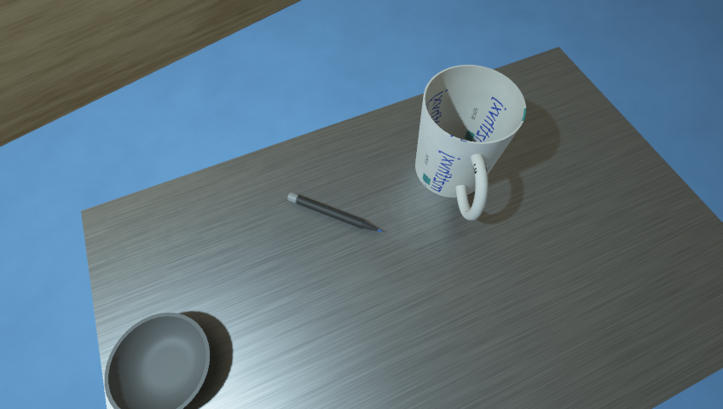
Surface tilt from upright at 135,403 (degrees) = 38
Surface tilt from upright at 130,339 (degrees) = 27
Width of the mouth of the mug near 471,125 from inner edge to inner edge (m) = 0.082
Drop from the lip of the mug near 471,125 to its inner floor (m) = 0.098
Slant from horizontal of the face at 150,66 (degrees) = 90
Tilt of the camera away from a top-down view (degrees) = 27
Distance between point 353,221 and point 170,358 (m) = 0.195
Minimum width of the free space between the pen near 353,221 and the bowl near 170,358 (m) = 0.138
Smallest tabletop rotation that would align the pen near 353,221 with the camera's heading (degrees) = 68
